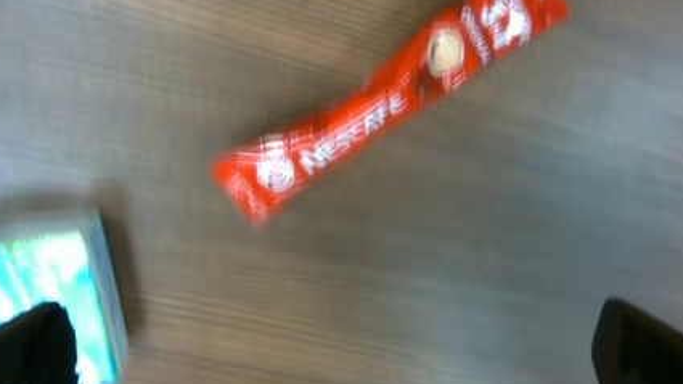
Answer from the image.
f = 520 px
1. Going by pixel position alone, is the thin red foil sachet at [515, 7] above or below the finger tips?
In the image, the thin red foil sachet at [515, 7] is above the finger tips.
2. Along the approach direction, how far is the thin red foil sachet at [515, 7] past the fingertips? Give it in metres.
Still 0.135 metres.
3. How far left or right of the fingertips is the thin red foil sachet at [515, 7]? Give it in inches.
Approximately 2.8 inches to the right.
